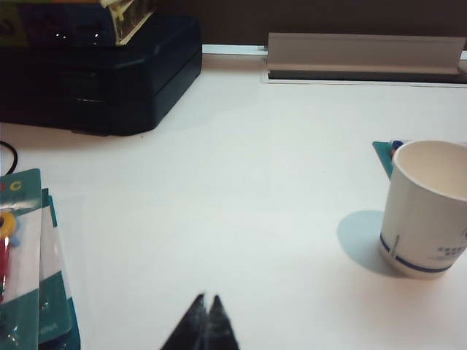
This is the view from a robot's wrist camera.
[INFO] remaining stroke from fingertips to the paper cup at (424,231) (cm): 11.2
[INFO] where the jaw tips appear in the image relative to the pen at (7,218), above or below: below
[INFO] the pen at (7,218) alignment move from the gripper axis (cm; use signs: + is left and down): +15.9, +6.4
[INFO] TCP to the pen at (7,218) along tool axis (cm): 12.9
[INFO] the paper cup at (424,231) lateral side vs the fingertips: right
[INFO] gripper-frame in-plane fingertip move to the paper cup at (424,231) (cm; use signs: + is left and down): -13.0, +6.0
